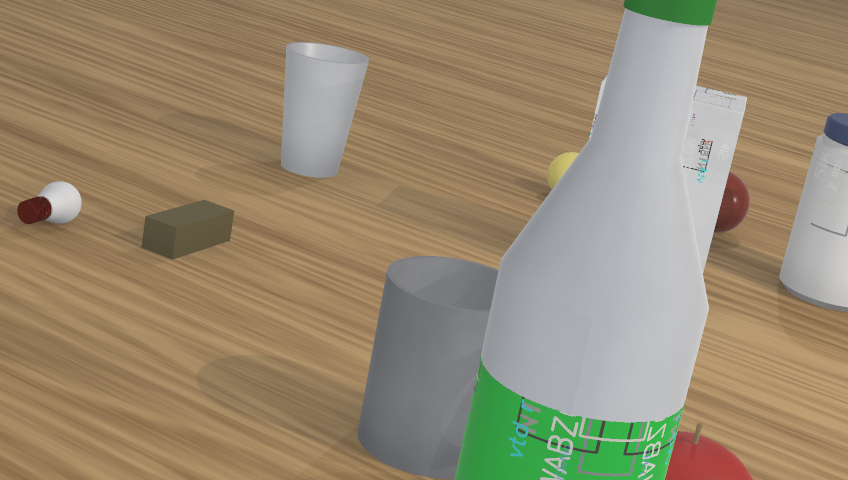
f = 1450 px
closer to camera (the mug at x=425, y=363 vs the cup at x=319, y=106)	the mug
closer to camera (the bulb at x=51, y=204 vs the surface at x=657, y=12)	the surface at x=657, y=12
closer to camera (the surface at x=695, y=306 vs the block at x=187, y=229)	the surface at x=695, y=306
